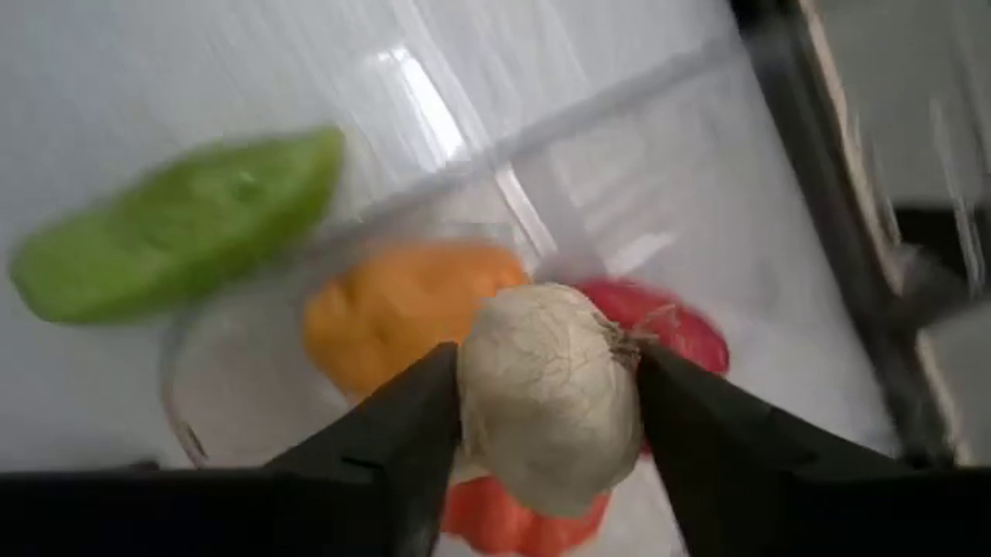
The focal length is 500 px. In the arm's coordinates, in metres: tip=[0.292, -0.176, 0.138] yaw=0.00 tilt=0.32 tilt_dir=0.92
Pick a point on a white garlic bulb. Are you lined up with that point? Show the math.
White garlic bulb: pixel (545, 393)
Going straight down, the gripper lands at: (547, 368)
Error right in the image ≈ -0.005 m
Error up in the image ≈ 0.000 m
Image right, in the arm's axes = (cos(yaw), sin(yaw)) = (cos(0.00), sin(0.00)) = (1.000, 0.000)
Image up, in the arm's axes = (-sin(yaw), cos(yaw)) = (0.000, 1.000)
Move = error right × image right + error up × image up = -0.005 × (1.000, 0.000) + 0.000 × (0.000, 1.000) = (-0.005, 0.000) m
Goal = tip + move = (0.292, -0.176) + (-0.005, 0.000) = (0.287, -0.176) m
Length of the move = √((-0.005)² + 0.000²) = 0.005 m
Lined up (within 0.02 m)? 0.005 < 0.02, so yes
